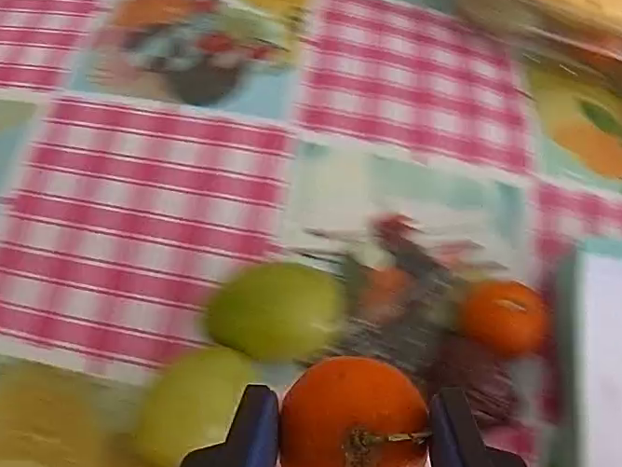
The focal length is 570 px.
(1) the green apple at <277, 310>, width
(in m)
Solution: 0.047 meters
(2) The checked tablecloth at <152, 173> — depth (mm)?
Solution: Around 241 millimeters.
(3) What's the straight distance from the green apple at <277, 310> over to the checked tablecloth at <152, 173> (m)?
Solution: The distance is about 0.096 meters.
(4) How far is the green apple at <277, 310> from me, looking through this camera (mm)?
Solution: Roughly 193 millimeters.
